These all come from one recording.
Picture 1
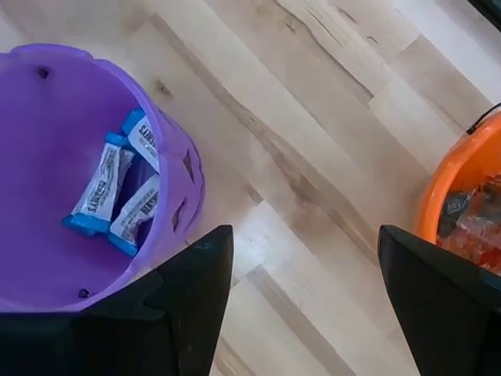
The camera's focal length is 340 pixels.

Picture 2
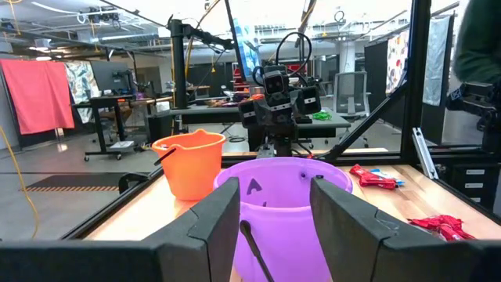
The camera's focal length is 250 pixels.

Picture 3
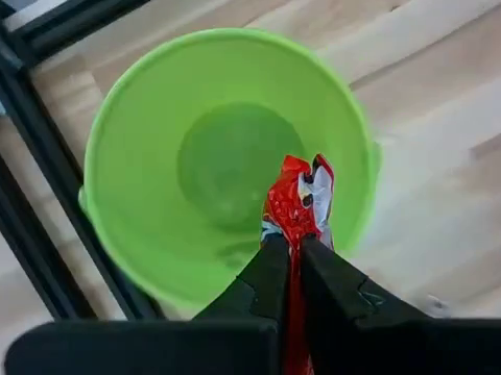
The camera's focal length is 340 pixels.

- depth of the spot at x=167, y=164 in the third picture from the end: 211 millimetres
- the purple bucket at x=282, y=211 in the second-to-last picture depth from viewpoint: 249 millimetres
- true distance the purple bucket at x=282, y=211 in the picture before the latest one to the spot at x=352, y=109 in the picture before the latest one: 4216 millimetres
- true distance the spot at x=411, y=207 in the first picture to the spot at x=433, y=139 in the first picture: 67 millimetres
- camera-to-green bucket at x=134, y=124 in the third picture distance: 194 millimetres
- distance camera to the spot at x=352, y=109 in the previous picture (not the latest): 4105 millimetres
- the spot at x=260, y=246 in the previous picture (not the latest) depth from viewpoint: 270 millimetres
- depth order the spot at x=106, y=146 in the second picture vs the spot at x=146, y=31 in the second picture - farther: the spot at x=146, y=31 in the second picture
